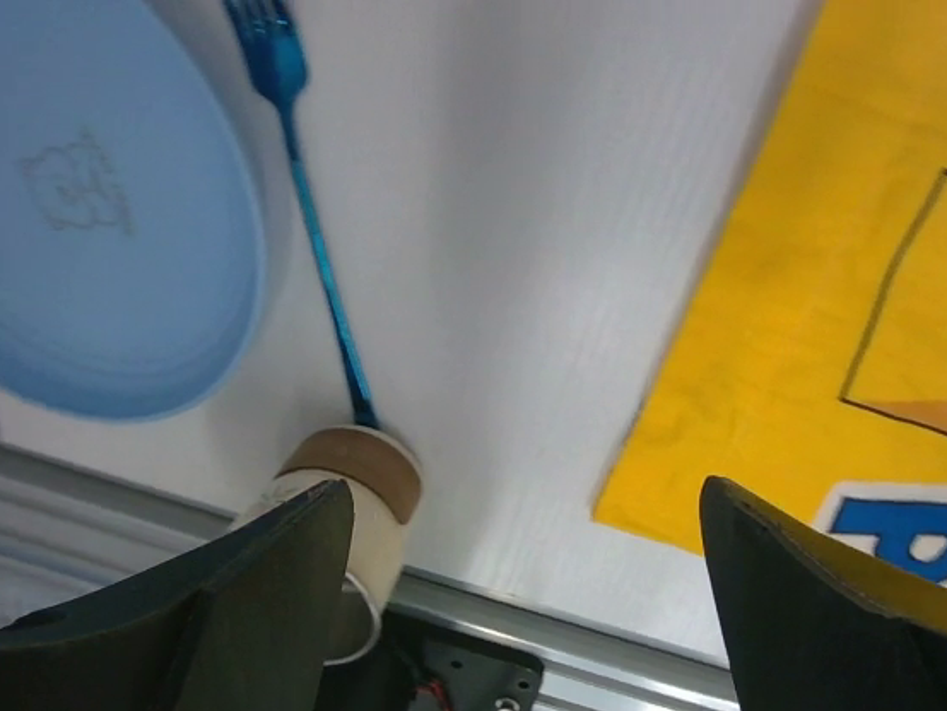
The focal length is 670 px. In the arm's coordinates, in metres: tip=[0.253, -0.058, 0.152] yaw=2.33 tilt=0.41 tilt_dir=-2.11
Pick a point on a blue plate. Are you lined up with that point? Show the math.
Blue plate: pixel (113, 231)
Where the gripper would land: (567, 301)
Error right in the image ≈ -0.197 m
Error up in the image ≈ 0.025 m
Image right, in the arm's axes = (cos(yaw), sin(yaw)) = (cos(2.33), sin(2.33)) = (-0.688, 0.725)
Image up, in the arm's axes = (-sin(yaw), cos(yaw)) = (-0.725, -0.688)
Move = error right × image right + error up × image up = -0.197 × (-0.688, 0.725) + 0.025 × (-0.725, -0.688) = (0.117, -0.160) m
New position = tip + move = (0.253, -0.058) + (0.117, -0.160) = (0.370, -0.218) m
Distance to move = √(0.117² + (-0.160)²) = 0.198 m
Lined up (within 0.02 m)? 0.198 ≥ 0.02, so no
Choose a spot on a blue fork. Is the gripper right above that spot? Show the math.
Blue fork: pixel (265, 29)
Where the gripper would land: (567, 301)
Error right in the image ≈ -0.112 m
Error up in the image ≈ 0.099 m
Image right, in the arm's axes = (cos(yaw), sin(yaw)) = (cos(2.33), sin(2.33)) = (-0.688, 0.725)
Image up, in the arm's axes = (-sin(yaw), cos(yaw)) = (-0.725, -0.688)
Move = error right × image right + error up × image up = -0.112 × (-0.688, 0.725) + 0.099 × (-0.725, -0.688) = (0.005, -0.149) m
New position = tip + move = (0.253, -0.058) + (0.005, -0.149) = (0.258, -0.207) m
Distance to move = √(0.005² + (-0.149)²) = 0.149 m
Lined up (within 0.02 m)? 0.149 ≥ 0.02, so no
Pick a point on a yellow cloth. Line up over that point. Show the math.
Yellow cloth: pixel (865, 340)
Where the gripper would land: (567, 301)
Error right in the image ≈ 0.116 m
Error up in the image ≈ -0.010 m
Image right, in the arm's axes = (cos(yaw), sin(yaw)) = (cos(2.33), sin(2.33)) = (-0.688, 0.725)
Image up, in the arm's axes = (-sin(yaw), cos(yaw)) = (-0.725, -0.688)
Move = error right × image right + error up × image up = 0.116 × (-0.688, 0.725) + (-0.010) × (-0.725, -0.688) = (-0.073, 0.091) m
New position = tip + move = (0.253, -0.058) + (-0.073, 0.091) = (0.180, 0.033) m
Distance to move = √((-0.073)² + 0.091²) = 0.117 m
Already lined up (within 0.02 m)? 0.117 ≥ 0.02, so no
